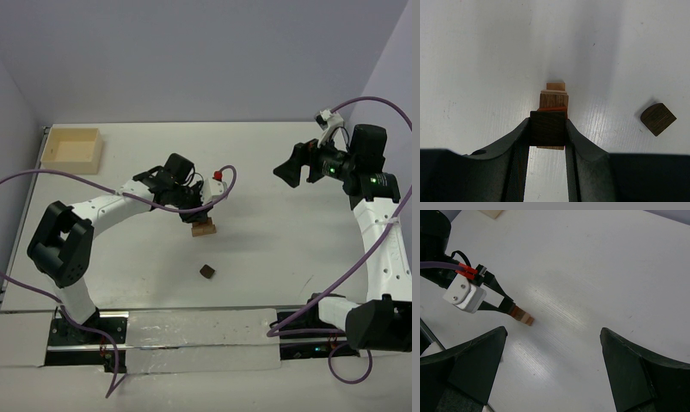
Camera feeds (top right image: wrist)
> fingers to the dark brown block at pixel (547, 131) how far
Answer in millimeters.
14mm.
